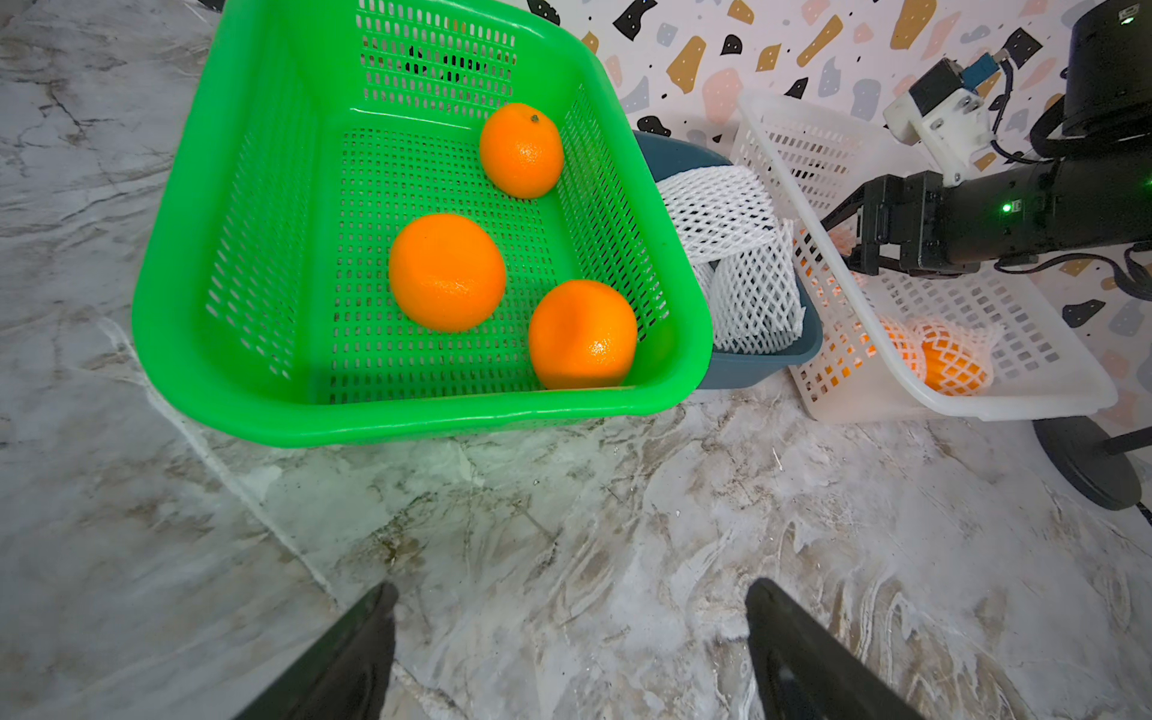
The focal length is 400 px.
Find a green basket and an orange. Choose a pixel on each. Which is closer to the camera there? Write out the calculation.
Green basket: pixel (350, 93), depth ≈ 34.7 cm
Orange: pixel (582, 331), depth ≈ 24.0 cm
Compare the depths: 24.0 < 34.7
Closer to the camera: orange
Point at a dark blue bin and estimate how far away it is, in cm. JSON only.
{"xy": [674, 156], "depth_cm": 39.1}
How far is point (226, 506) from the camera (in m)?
0.207
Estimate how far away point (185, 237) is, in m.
0.172
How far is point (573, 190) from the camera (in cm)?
35.4
